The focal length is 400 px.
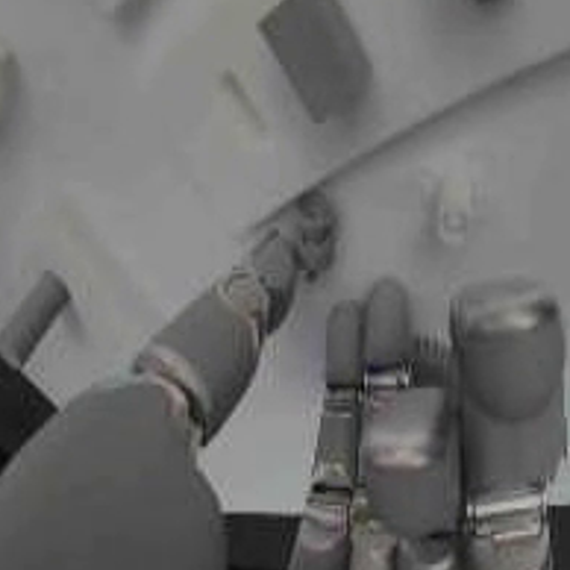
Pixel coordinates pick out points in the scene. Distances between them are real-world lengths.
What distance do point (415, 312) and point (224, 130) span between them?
8.0cm

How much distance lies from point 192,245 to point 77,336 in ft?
0.296

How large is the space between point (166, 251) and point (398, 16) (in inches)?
4.42

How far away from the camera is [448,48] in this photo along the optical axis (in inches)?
3.41

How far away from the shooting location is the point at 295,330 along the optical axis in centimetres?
16.2

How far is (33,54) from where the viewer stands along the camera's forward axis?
128 millimetres

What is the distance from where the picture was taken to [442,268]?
127 mm

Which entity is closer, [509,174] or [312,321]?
[509,174]

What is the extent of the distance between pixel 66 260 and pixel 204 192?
80 millimetres

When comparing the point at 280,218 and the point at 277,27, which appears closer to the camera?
the point at 277,27

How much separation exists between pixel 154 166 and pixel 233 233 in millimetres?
37

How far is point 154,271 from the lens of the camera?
0.171 m

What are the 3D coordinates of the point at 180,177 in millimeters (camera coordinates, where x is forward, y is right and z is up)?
(141, -36, 32)

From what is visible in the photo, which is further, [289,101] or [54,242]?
[54,242]

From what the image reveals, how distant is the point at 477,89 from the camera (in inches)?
3.49

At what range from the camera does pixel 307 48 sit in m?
0.082

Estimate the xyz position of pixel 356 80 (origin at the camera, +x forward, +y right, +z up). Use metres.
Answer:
(0.085, 0.015, 0.036)

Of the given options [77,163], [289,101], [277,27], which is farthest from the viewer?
[77,163]

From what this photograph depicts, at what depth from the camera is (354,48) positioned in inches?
3.50

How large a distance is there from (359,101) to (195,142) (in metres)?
0.051

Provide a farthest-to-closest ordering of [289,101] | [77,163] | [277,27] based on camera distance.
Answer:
1. [77,163]
2. [289,101]
3. [277,27]

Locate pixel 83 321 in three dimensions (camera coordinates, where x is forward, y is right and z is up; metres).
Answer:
(0.186, -0.101, -0.011)

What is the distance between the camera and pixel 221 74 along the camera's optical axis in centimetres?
10.9
